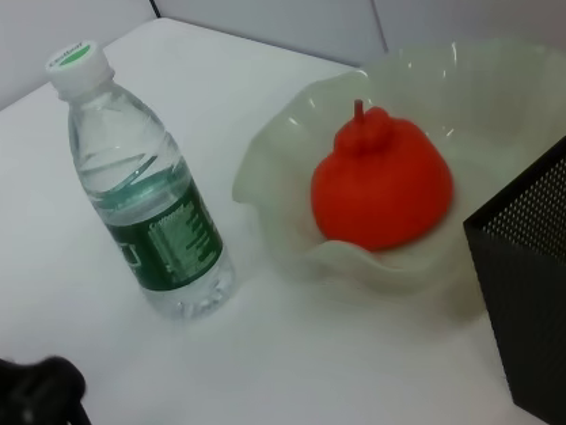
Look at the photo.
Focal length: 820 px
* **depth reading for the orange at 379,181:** 0.47 meters
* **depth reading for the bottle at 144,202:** 0.45 meters
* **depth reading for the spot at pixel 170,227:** 0.46 meters
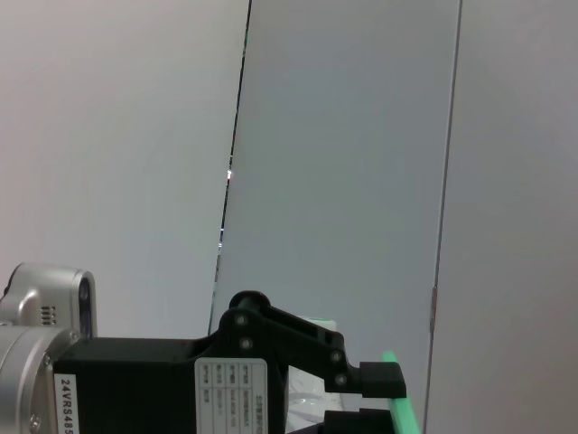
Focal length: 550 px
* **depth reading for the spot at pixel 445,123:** 0.61 meters
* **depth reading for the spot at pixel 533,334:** 0.50 meters
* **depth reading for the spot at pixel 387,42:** 0.69 meters
